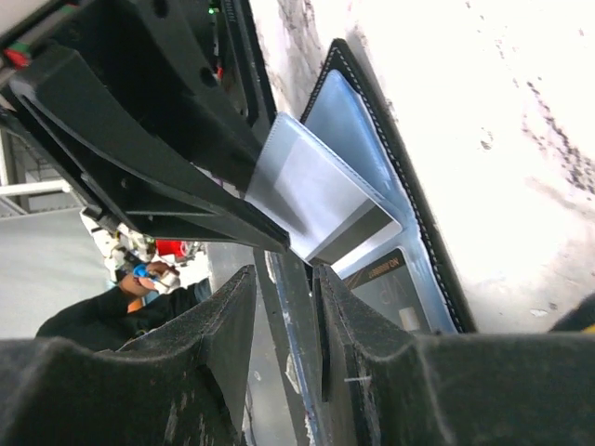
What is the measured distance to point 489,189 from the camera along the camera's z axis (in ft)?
0.349

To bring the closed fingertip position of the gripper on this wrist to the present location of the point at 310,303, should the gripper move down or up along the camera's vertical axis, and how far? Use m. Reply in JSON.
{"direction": "down", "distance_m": 0.037}

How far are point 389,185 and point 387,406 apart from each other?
102 millimetres

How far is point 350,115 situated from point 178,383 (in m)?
0.122

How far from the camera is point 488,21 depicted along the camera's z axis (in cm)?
9.7

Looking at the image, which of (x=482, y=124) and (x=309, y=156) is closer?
(x=482, y=124)

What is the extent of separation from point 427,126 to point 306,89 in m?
0.101

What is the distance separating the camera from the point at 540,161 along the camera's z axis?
3.58 inches

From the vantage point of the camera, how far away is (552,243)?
9.2 cm

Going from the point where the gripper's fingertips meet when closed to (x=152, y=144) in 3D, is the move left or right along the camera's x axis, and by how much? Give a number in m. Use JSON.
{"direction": "left", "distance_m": 0.053}

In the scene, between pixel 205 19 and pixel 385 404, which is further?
pixel 205 19

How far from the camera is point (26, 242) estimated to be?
2292 mm

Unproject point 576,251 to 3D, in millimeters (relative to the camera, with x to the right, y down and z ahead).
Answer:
(67, 6, 87)

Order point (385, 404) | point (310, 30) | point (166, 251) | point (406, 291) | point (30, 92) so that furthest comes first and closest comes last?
point (166, 251), point (310, 30), point (406, 291), point (30, 92), point (385, 404)

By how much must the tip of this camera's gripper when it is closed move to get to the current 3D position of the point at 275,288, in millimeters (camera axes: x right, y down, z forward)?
(-16, 36, 175)

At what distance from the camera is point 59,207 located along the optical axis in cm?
214.7

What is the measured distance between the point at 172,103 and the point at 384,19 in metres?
0.097

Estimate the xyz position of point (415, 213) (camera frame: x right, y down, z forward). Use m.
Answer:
(0.042, -0.005, 0.133)

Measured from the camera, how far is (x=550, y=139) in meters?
0.088

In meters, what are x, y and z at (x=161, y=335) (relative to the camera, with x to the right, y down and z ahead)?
(-0.030, 0.024, 0.079)

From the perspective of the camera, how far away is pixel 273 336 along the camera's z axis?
14.31 inches

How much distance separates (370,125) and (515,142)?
58 mm

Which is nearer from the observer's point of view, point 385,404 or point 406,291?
point 385,404

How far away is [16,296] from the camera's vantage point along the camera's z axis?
2221mm

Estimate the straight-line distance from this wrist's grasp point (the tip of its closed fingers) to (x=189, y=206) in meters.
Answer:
0.059

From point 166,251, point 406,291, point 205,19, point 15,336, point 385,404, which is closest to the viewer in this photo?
point 385,404

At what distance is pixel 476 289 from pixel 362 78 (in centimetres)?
9.1
